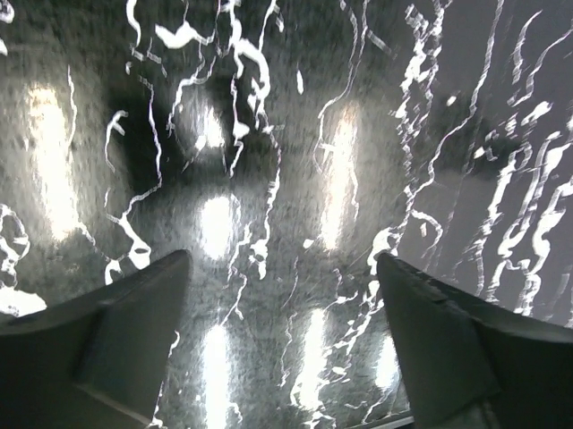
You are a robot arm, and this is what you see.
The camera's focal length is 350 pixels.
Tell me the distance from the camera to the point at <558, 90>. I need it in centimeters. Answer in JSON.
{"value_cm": 24.4}

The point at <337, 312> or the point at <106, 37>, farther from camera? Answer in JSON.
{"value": "point at <337, 312>"}

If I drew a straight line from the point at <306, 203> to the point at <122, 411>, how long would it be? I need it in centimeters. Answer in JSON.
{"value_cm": 14.3}

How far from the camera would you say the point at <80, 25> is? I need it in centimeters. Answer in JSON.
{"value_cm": 14.0}

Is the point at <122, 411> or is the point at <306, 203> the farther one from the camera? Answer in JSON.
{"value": "point at <306, 203>"}

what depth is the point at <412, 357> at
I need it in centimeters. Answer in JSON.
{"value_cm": 11.4}

